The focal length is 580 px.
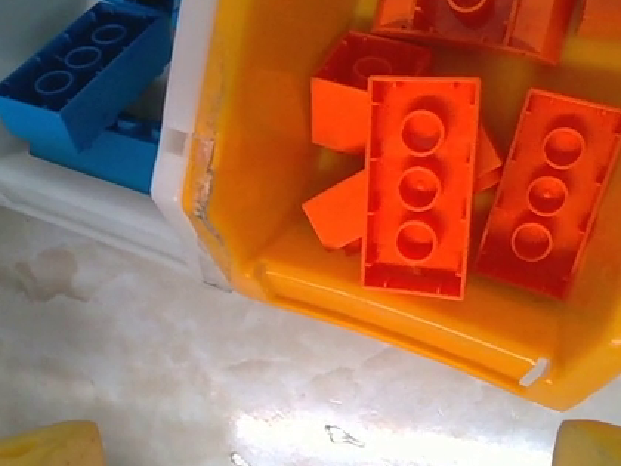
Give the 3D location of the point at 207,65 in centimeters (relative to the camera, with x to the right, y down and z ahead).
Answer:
(-2.7, -4.4, 15.2)

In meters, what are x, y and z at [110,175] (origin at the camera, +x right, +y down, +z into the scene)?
(-0.076, -0.022, 0.223)

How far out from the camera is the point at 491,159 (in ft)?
0.562

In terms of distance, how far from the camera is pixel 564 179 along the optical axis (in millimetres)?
187

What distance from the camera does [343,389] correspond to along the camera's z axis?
0.241 metres

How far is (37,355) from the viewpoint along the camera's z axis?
30.1cm

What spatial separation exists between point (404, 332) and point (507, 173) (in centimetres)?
6.3

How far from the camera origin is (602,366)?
140 millimetres

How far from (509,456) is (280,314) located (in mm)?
106

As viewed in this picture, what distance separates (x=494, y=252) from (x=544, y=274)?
18 millimetres

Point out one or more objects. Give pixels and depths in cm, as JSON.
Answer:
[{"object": "orange-yellow bin", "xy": [240, 90], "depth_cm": 15.4}]

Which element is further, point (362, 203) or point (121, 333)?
point (121, 333)

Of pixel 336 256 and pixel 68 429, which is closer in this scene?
pixel 68 429

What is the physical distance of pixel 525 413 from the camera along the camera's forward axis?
0.216 meters

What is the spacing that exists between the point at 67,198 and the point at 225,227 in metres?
0.084

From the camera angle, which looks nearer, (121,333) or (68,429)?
(68,429)

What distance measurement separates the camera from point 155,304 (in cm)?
26.9

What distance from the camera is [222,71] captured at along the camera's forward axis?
151mm
